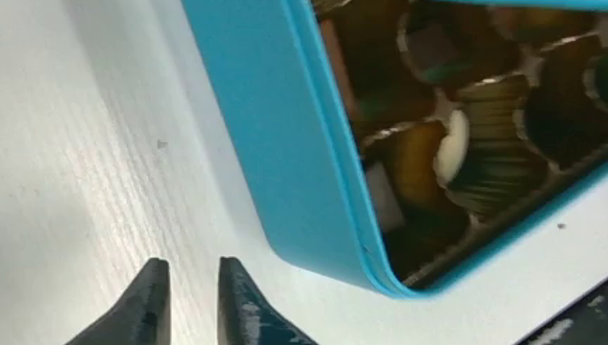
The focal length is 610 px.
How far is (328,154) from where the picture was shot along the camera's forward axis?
17.1 centimetres

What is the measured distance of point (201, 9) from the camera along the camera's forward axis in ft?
0.623

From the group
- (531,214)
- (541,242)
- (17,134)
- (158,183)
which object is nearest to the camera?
(17,134)

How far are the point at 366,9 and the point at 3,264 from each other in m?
0.145

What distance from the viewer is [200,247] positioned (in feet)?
0.683

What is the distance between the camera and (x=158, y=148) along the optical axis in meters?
0.198

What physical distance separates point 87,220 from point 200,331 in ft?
0.189

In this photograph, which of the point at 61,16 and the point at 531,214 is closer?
the point at 61,16

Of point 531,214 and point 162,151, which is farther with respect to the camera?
point 531,214

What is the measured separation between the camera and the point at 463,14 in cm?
24.3

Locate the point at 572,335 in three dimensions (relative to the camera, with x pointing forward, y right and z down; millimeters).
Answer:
(331, 133, 83)

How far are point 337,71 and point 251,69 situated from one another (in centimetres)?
4.5

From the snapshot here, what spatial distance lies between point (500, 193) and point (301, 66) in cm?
10.3

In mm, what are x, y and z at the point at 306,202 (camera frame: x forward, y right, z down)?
(191, 0, 9)

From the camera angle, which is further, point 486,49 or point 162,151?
point 486,49

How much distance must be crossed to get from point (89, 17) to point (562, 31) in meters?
0.179

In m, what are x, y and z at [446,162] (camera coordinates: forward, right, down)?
(0.235, 0.051, -0.003)

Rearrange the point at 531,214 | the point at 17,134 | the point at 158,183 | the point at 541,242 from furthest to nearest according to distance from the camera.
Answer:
1. the point at 541,242
2. the point at 531,214
3. the point at 158,183
4. the point at 17,134

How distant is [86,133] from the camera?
183 millimetres

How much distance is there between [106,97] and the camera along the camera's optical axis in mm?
187

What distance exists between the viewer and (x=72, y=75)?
7.08 inches

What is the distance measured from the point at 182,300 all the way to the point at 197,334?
0.014 metres

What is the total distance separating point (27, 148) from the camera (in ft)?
0.567
